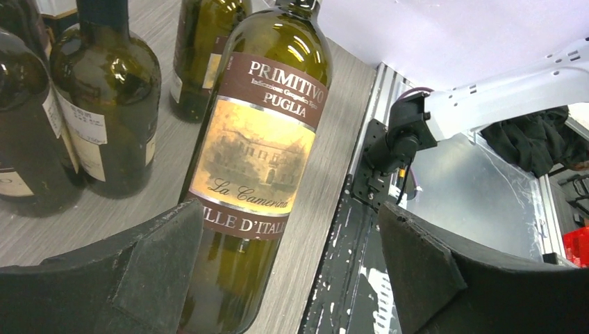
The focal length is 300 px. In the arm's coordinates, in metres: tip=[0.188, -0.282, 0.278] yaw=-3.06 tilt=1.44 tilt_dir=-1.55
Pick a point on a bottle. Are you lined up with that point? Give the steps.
Bottle: pixel (251, 160)
Going straight down, the gripper lands at: (268, 226)
Offset right in the image: about -0.019 m
Offset up in the image: about 0.029 m
Image right, in the arm's axes = (cos(yaw), sin(yaw)) = (cos(-3.06), sin(-3.06)) = (-0.997, -0.082)
Image up, in the arm's axes = (-sin(yaw), cos(yaw)) = (0.082, -0.997)
Move = offset right * image right + offset up * image up = -0.019 * (-0.997, -0.082) + 0.029 * (0.082, -0.997) = (0.021, -0.027) m
Target = tip + move = (0.188, -0.282) + (0.021, -0.027) = (0.209, -0.309) m
Distance to move = sqrt(0.021^2 + (-0.027)^2) = 0.034 m
Lined up (within 0.02 m)? 0.034 >= 0.02, so no
